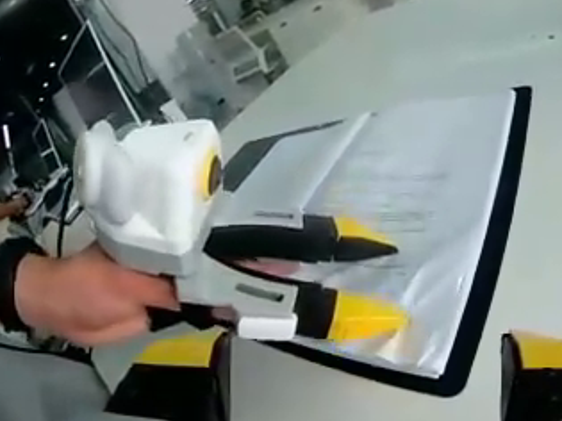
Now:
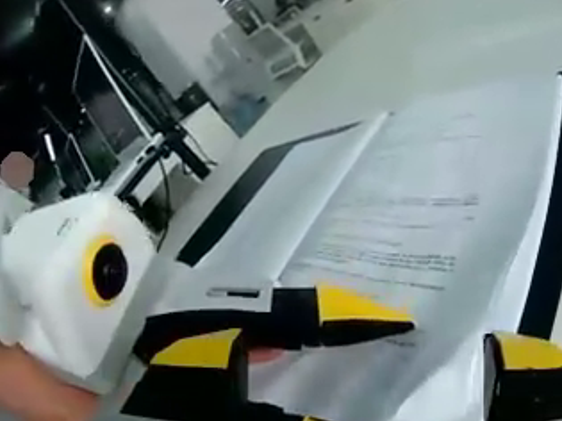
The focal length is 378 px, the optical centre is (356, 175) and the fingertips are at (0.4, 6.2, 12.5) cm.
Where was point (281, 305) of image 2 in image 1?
[309, 225]
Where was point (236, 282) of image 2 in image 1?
[273, 209]
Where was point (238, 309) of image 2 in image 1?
[279, 225]
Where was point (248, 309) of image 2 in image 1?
[287, 225]
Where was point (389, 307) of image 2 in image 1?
[387, 240]
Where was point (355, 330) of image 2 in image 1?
[360, 248]
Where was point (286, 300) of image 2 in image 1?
[312, 222]
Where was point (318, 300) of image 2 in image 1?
[336, 224]
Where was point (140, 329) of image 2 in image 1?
[208, 234]
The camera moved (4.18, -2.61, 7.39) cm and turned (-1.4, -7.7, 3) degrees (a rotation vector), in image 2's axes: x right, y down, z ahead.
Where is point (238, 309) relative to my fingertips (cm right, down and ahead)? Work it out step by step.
Match in image 1: (279, 225)
Lens distortion: too large to triangulate
Depth by eye ≈ 16.3 cm
Right of the camera ≈ -5.5 cm
Down from the camera ≈ 6.3 cm
Offset = (right, down, depth) - fingertips = (-5.5, 6.3, 16.3) - (0.4, 6.2, 12.5) = (-5.9, 0.1, 3.8) cm
Between the fingers? no
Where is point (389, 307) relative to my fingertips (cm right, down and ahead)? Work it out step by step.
Match in image 1: (387, 240)
Lens distortion: too large to triangulate
Depth by eye ≈ 17.6 cm
Right of the camera ≈ 1.6 cm
Down from the camera ≈ 6.5 cm
Offset = (right, down, depth) - fingertips = (1.6, 6.5, 17.6) - (0.4, 6.2, 12.5) = (1.2, 0.3, 5.1) cm
Between the fingers? no
